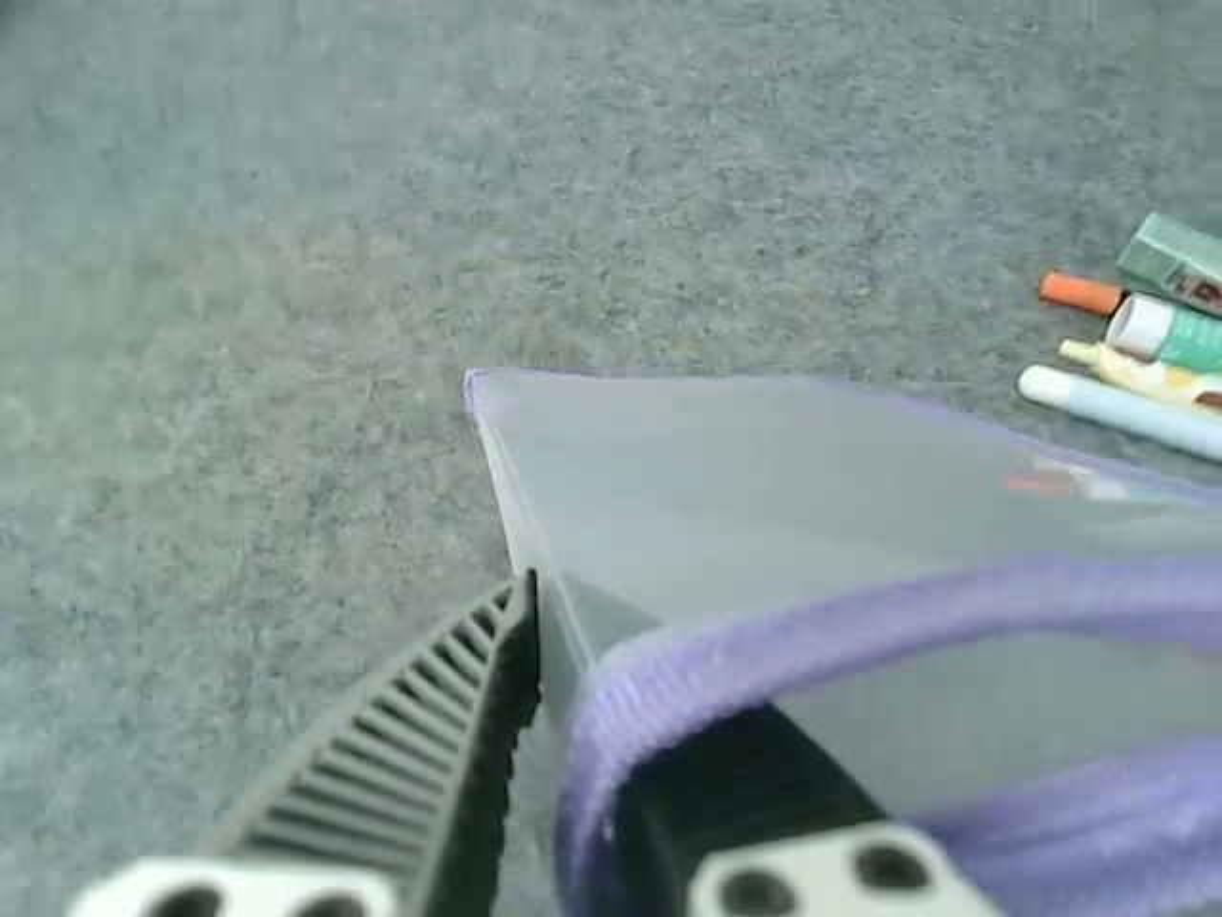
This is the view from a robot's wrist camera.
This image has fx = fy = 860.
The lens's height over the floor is 25.0 centimeters.
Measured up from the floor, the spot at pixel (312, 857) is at 16.4 centimeters.
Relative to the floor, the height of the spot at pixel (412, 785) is 15.7 centimeters.
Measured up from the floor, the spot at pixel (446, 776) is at 15.7 centimeters.
